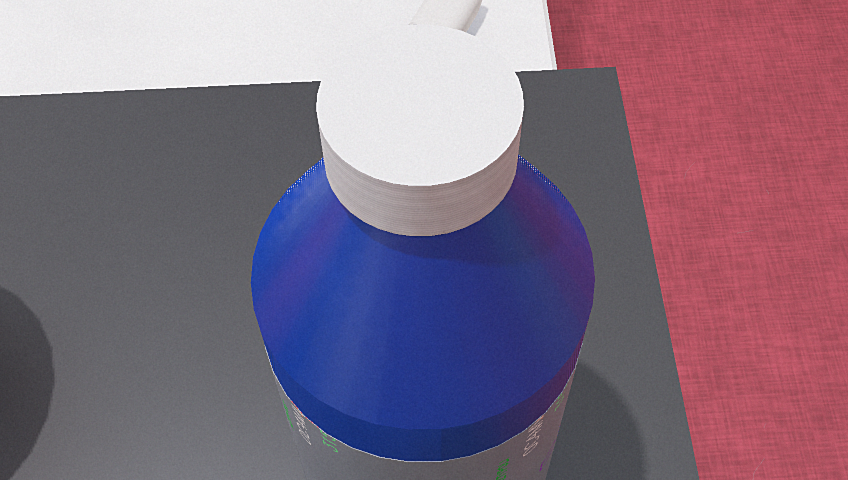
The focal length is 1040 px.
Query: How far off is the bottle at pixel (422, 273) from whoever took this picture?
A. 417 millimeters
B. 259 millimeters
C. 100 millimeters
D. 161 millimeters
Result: D.
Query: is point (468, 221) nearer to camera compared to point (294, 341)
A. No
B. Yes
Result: B.
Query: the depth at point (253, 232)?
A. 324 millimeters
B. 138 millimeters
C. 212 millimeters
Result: A.
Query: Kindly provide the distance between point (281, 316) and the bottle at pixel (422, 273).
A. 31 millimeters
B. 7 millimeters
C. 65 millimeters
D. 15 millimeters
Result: A.
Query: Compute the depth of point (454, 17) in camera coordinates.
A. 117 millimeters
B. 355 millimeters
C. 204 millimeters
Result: B.
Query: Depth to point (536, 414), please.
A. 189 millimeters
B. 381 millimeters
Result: A.
